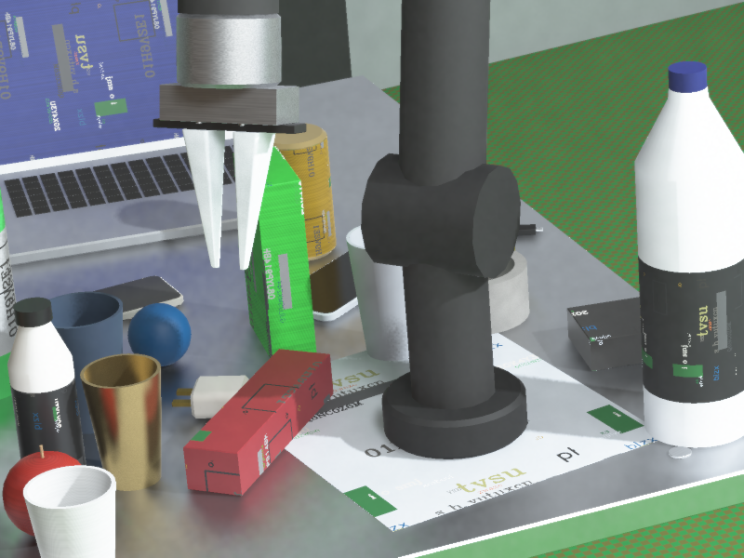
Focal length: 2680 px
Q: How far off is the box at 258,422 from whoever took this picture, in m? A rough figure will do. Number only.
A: 2.2
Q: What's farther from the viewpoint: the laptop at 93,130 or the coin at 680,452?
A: laptop
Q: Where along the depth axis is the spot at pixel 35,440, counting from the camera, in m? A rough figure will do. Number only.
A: 2.2
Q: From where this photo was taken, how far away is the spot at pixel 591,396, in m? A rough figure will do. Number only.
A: 2.3
